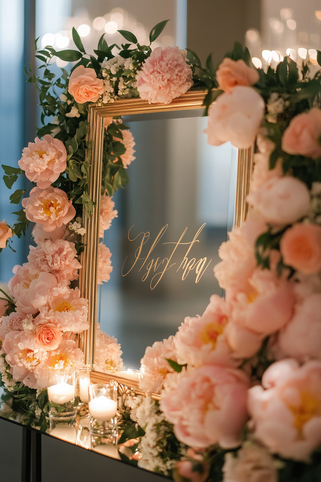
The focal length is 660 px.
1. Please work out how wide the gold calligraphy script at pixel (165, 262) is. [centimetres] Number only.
12.0
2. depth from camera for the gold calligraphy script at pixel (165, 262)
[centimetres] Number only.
93.2
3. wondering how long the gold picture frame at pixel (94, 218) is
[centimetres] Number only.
43.5
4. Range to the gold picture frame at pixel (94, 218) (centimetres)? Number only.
98.9
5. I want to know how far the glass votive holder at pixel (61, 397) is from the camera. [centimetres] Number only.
93.1
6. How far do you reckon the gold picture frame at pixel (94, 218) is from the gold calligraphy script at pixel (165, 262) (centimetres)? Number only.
13.7
